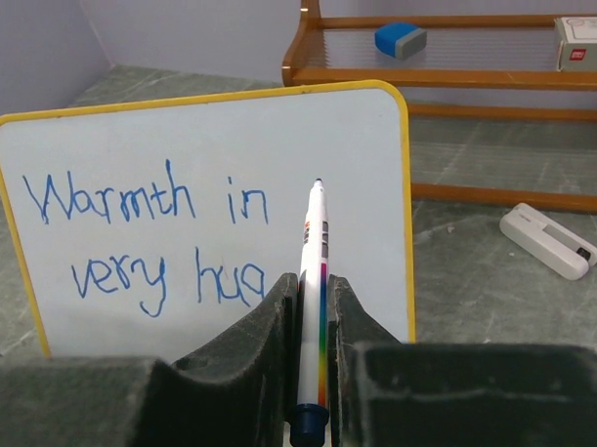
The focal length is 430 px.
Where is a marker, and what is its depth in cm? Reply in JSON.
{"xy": [309, 419], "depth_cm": 9.6}
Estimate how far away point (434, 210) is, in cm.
54.6
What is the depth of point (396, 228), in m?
0.335
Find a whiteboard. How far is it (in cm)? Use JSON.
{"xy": [153, 187], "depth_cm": 34.9}
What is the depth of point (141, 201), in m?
0.355
